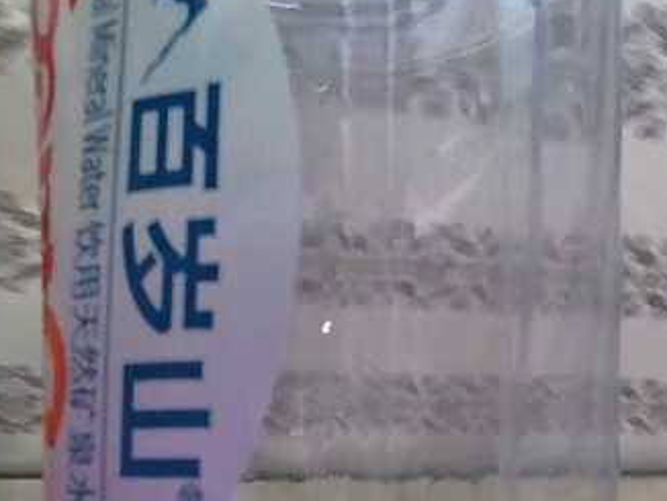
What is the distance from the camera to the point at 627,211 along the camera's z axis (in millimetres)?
467

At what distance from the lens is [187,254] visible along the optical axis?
4.3 cm

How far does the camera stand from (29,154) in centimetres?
38.5

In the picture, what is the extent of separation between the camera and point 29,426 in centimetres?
52.0

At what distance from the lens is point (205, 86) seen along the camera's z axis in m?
0.044

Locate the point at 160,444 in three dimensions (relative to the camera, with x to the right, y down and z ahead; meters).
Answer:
(-0.009, 0.010, 0.042)

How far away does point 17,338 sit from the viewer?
46.4 centimetres

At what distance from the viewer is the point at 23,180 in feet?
1.292

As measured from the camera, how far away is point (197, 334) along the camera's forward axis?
1.67 inches

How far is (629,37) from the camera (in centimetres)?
39.2
